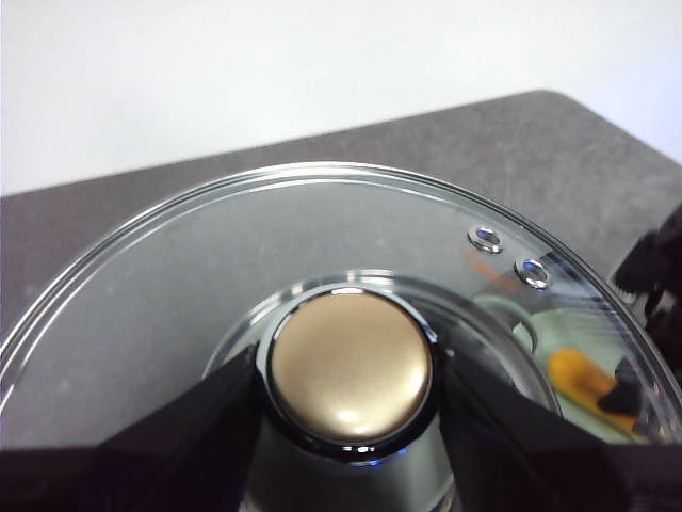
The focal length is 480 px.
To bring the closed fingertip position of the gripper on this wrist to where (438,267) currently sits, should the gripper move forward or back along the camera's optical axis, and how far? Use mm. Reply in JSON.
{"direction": "forward", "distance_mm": 54}

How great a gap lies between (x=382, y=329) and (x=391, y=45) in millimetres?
754

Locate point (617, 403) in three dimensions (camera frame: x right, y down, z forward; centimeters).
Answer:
(8.7, 4.8, 15.9)

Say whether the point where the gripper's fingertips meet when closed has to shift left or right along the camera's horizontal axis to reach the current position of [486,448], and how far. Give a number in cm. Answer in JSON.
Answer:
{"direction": "right", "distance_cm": 2.6}

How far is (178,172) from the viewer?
0.737m

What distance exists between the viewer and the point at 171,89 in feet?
2.174

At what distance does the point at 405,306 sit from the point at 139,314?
10.3 cm

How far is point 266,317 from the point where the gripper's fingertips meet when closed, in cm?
5.0

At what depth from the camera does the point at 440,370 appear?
11.4 centimetres

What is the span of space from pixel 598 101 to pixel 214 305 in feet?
3.758

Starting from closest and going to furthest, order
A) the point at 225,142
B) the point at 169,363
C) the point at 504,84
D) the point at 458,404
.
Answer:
the point at 458,404 < the point at 169,363 < the point at 225,142 < the point at 504,84

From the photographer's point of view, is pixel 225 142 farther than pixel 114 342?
Yes

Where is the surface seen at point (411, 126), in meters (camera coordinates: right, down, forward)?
(0.114, -0.236, 0.878)

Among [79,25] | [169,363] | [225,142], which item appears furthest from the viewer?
[225,142]

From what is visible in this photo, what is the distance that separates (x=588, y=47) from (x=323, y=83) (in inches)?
22.46

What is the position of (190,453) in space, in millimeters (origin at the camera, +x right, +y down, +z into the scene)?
(-26, 33, 81)

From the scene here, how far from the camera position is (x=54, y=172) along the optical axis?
2.185 feet

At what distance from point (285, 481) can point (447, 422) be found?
40 millimetres

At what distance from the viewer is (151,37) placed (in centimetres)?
60.9

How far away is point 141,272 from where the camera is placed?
17.7cm

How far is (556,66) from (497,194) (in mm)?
410

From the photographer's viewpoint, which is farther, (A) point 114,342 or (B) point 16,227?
(B) point 16,227

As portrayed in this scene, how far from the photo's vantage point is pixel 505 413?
9.0cm

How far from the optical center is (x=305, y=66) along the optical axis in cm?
73.1

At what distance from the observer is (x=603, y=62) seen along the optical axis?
1.011 metres

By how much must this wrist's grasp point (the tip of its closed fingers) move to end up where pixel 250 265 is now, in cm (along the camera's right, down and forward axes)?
(-3.7, -2.4, 5.2)

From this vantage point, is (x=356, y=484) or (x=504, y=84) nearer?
(x=356, y=484)
